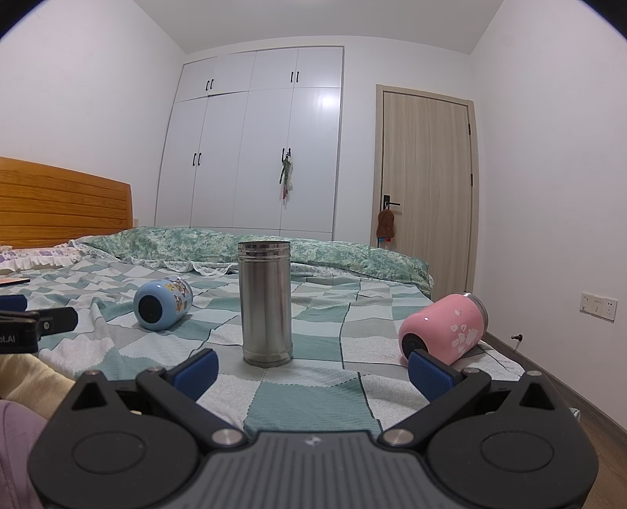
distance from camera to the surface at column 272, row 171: 7.6 feet
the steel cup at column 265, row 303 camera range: 1.1 feet
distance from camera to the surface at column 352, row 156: 7.4 feet
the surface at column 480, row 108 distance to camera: 6.5 feet
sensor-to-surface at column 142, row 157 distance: 7.0 feet
